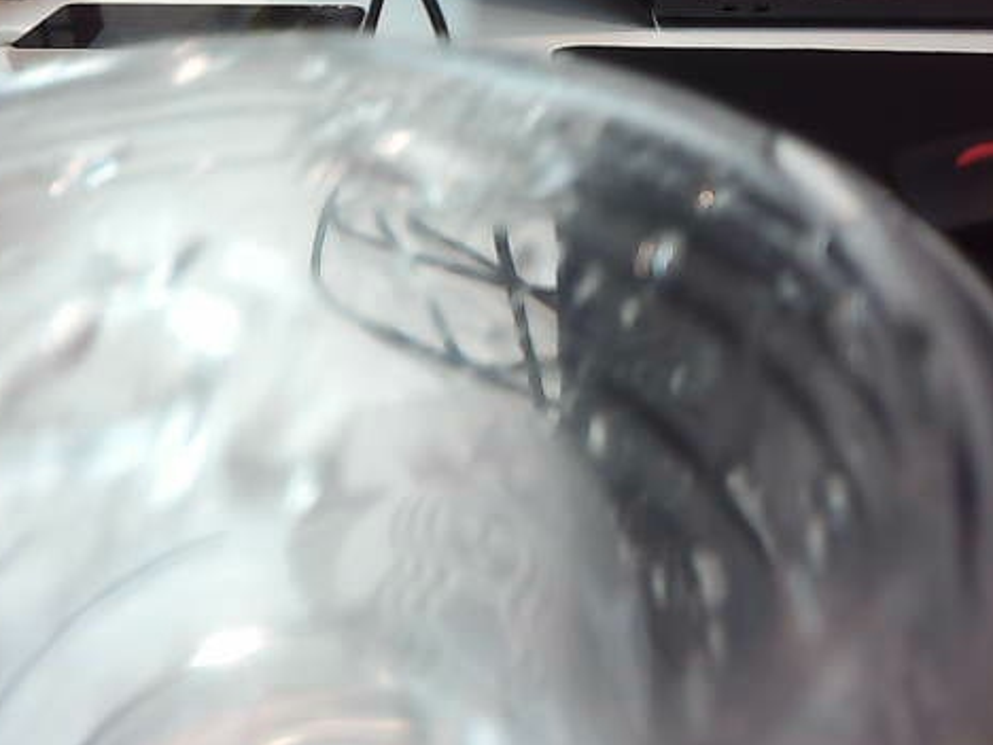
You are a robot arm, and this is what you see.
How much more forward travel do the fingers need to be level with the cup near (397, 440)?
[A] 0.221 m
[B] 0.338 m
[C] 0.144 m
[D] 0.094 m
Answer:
C
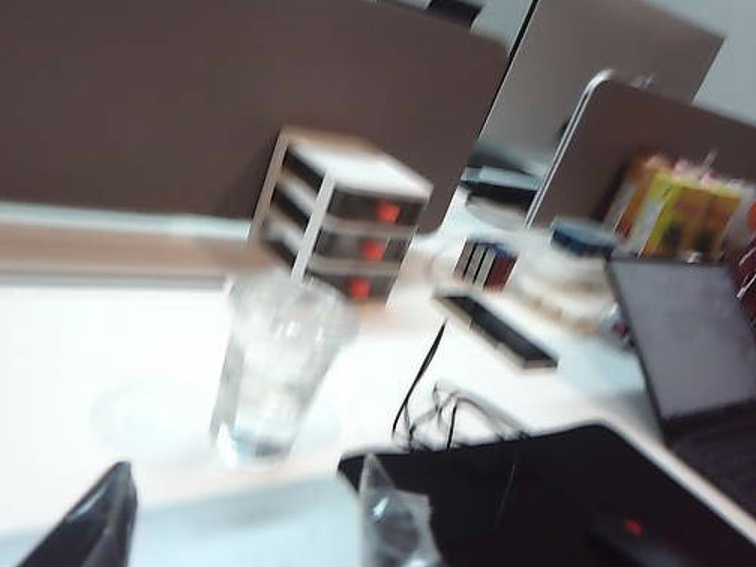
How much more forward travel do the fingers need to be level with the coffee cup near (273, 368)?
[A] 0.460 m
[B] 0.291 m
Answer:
B
